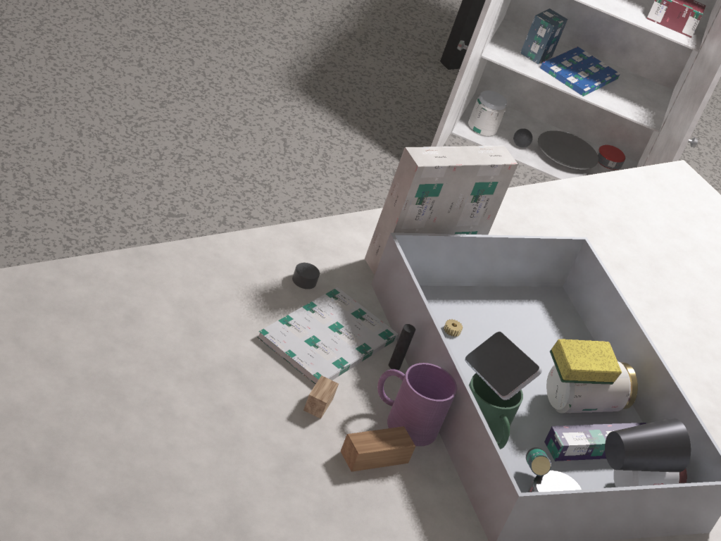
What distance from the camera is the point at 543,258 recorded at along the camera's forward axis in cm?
273.4

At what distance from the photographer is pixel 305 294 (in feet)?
8.460

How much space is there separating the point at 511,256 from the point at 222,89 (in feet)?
5.532

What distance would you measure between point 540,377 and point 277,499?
602 mm

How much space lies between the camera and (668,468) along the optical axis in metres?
2.328

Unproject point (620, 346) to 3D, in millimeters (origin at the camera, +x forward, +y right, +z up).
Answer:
(2626, 460, -135)

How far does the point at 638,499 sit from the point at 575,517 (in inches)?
4.12

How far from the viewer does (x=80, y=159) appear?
374.6cm

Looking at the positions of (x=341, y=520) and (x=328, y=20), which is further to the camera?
(x=328, y=20)

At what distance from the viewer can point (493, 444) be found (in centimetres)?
223.7

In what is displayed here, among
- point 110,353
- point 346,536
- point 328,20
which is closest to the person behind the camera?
point 346,536

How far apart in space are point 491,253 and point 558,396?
1.052ft

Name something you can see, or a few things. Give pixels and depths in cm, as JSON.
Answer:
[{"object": "mug", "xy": [419, 401], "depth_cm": 230.6}]

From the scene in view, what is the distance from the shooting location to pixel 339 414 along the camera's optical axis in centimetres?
236.9

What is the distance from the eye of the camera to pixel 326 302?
2554mm

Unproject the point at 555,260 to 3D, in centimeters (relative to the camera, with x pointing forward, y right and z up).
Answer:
(275.0, 36.0, 1.8)

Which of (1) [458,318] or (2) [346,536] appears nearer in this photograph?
(2) [346,536]

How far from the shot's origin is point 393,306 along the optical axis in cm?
256.4
